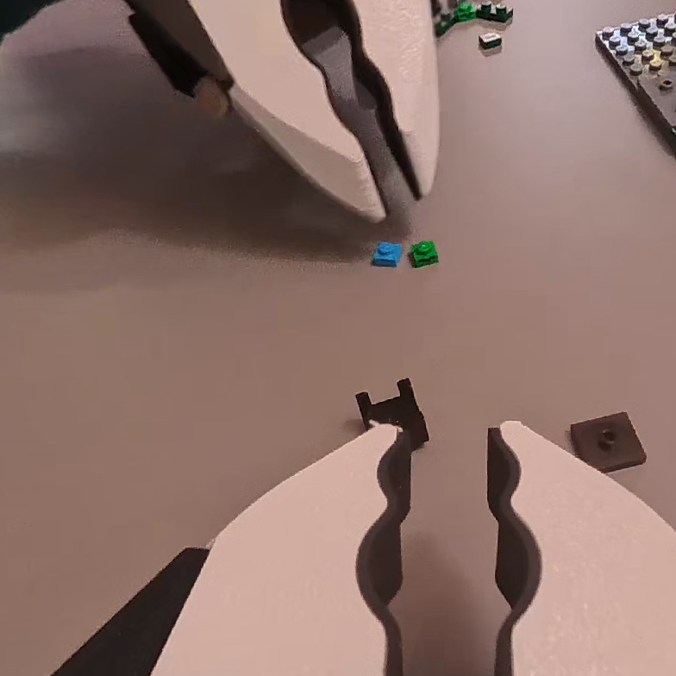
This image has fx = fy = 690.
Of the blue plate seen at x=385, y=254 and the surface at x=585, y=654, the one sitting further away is the blue plate seen at x=385, y=254.
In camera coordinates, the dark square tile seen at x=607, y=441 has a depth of 18 centimeters.
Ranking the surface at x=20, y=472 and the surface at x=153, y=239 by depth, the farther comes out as the surface at x=153, y=239.
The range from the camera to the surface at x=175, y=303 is 26 centimeters.
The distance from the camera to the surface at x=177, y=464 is 21 centimeters.
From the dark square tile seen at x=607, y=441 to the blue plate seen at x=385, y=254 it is 10 centimeters.
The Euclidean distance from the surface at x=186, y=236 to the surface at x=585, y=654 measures 24 centimeters.
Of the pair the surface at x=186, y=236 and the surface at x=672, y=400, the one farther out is the surface at x=186, y=236.
